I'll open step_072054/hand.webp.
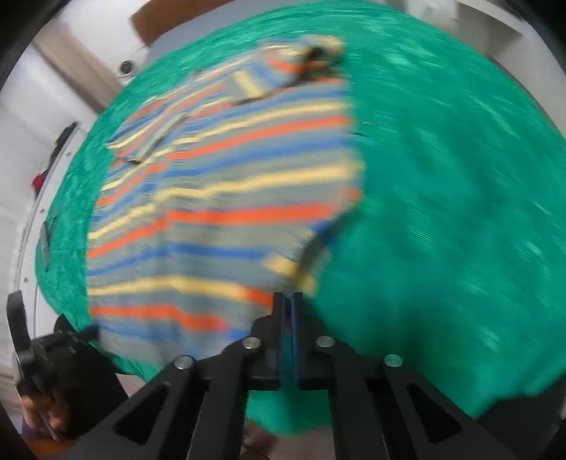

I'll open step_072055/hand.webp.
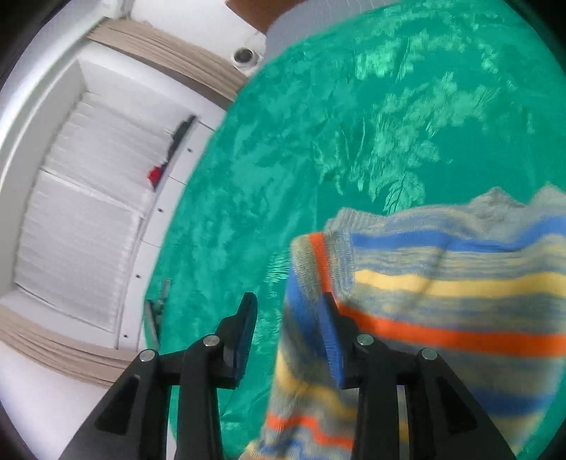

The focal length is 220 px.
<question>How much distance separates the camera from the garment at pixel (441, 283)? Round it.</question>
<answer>4 in</answer>
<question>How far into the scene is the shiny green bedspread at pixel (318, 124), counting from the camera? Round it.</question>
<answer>10 in</answer>
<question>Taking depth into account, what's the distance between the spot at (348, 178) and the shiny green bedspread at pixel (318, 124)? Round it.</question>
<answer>5 in</answer>
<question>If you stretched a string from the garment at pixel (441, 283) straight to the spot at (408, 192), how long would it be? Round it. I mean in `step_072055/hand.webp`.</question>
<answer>3 in</answer>
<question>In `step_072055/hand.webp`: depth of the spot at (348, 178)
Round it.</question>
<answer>7 in</answer>
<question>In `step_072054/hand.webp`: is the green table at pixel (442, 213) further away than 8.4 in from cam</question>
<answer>No</answer>
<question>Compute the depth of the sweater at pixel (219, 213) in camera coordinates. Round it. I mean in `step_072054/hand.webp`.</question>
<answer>6 in</answer>
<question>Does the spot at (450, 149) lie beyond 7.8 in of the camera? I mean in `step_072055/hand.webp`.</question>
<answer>No</answer>
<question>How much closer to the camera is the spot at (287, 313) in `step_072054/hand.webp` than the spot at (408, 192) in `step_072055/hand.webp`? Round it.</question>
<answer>1 in</answer>
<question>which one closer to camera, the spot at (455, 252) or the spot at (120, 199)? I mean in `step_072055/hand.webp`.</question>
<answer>The spot at (455, 252)</answer>
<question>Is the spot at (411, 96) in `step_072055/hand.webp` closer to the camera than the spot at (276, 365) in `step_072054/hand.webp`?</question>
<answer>No</answer>
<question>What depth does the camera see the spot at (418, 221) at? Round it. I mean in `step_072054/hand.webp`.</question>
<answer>5 in</answer>
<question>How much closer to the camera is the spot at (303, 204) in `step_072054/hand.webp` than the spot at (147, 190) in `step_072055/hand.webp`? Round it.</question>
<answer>75 in</answer>
